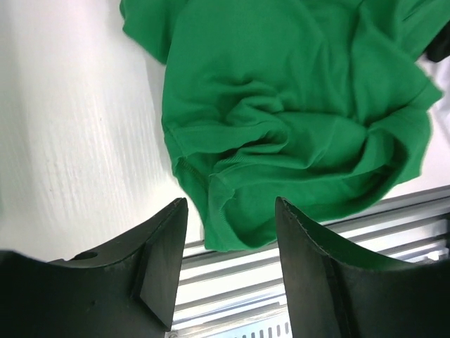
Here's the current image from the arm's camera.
Input: How far are the gripper fingertips from the green fabric @ (297, 100)? A rough figure will do.
Output: ~16 cm
